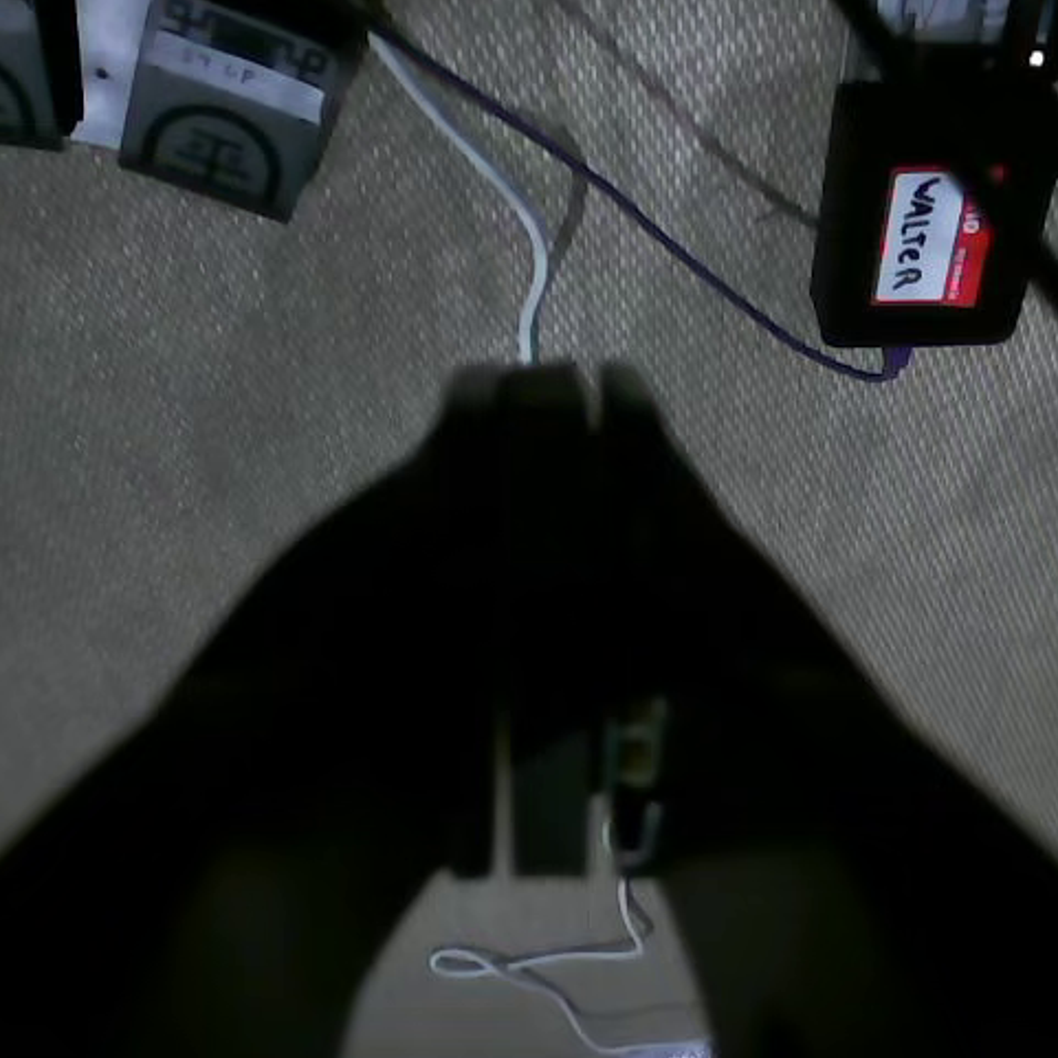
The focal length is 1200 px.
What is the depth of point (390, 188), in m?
0.551
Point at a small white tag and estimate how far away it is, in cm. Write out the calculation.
Pixel: (172, 53)
Edges: (148, 45), (322, 107)
Size in the image = √((322 - 148)² + (107 - 45)²) = 185 px
Real size ≈ 7.4 cm
Distance = focal length · real size / size in the image = 1200 · 7.4 / 185 = 48.0 cm
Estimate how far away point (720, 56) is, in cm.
51.9
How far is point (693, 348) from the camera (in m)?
0.619
